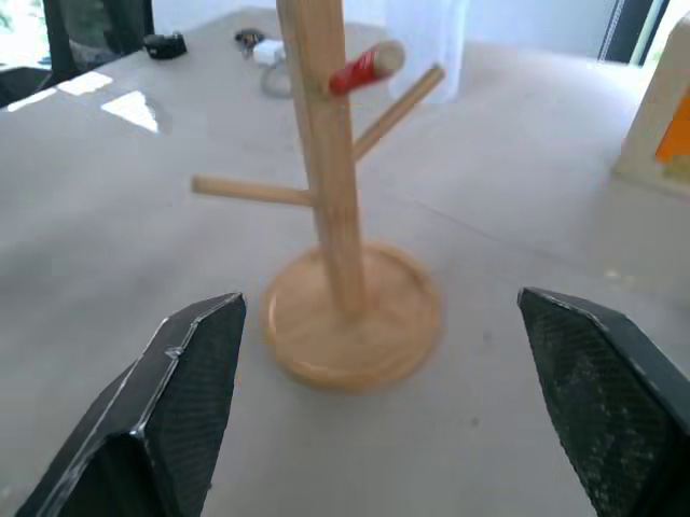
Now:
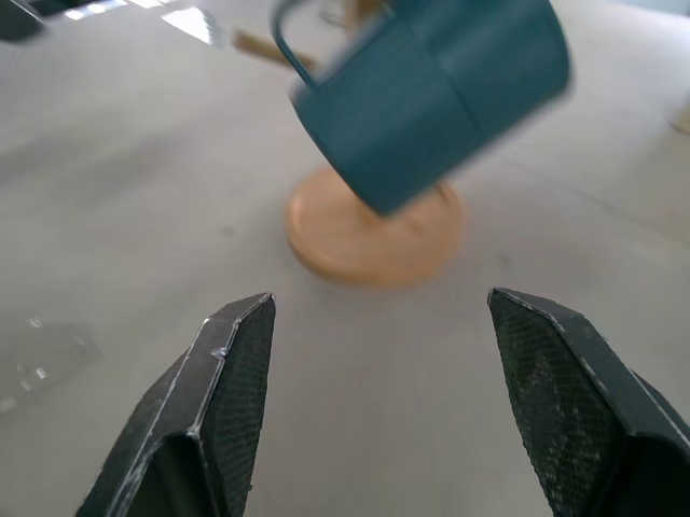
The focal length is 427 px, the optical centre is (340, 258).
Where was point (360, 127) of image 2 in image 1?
moved
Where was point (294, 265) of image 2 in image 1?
[277, 375]
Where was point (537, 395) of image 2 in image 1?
on the gripper
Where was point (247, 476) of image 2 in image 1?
on the gripper
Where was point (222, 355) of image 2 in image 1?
on the gripper
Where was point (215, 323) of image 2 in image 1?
on the gripper
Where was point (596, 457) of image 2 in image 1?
on the gripper
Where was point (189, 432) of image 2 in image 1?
on the gripper
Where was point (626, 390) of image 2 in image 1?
on the gripper
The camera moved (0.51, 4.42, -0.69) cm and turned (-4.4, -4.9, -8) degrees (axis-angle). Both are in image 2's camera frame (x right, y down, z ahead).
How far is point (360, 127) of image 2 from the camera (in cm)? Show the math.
In image 1: it moved, so can't triangulate
Depth ≈ 18.3 cm
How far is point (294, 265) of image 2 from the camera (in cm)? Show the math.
In image 1: (277, 375)
Lens distortion: small
With the camera's turn undone = (277, 375) rotated by (4.4, 4.9, 8) degrees = (302, 332)
Disparity in y = 332 − 265 = 67 px
Pixels from centre = 332 − 258 = 74 px
Depth = (focal length × move down − pixels from centre × move ahead) ÷ disparity = (427 × 4.42 − 74 × (-0.69)) ÷ 67 = (1887.34 − (-51.06)) ÷ 67 = 1938.4 ÷ 67 = 28.9 cm
